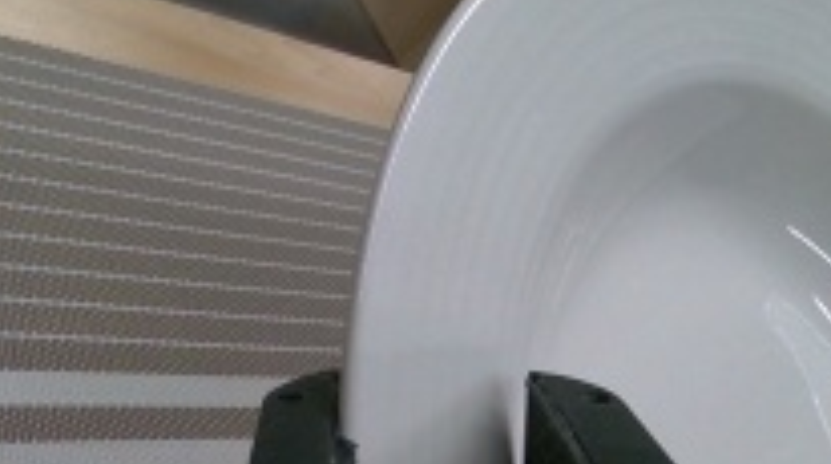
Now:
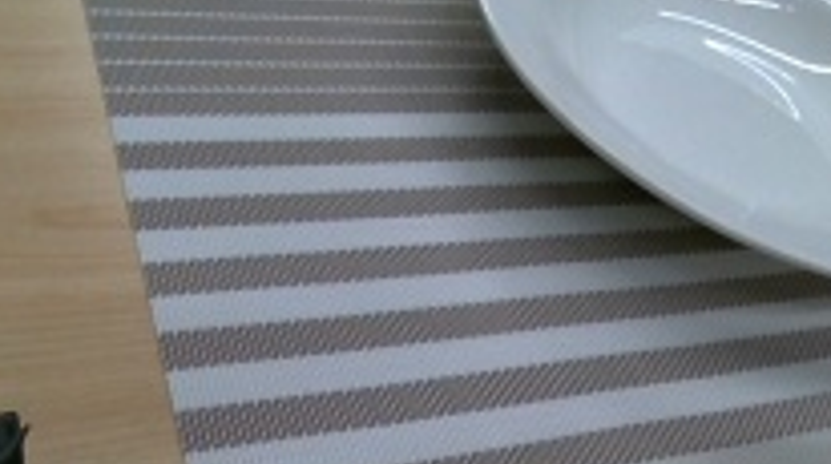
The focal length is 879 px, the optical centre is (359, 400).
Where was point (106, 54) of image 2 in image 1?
out of view
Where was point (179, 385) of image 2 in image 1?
out of view
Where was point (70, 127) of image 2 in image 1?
out of view
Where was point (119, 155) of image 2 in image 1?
out of view
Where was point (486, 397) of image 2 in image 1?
out of view
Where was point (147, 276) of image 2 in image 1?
out of view
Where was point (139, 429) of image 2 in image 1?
out of view
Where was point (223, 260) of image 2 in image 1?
out of view
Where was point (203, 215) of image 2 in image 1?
out of view
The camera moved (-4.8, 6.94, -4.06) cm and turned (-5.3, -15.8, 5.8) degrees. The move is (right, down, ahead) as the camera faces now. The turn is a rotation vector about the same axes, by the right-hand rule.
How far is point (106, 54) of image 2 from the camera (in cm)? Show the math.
Match in image 1: out of view, so can't triangulate
Depth ≈ 26.5 cm
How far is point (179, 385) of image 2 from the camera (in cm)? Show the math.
Match in image 1: out of view, so can't triangulate
Depth ≈ 20.6 cm
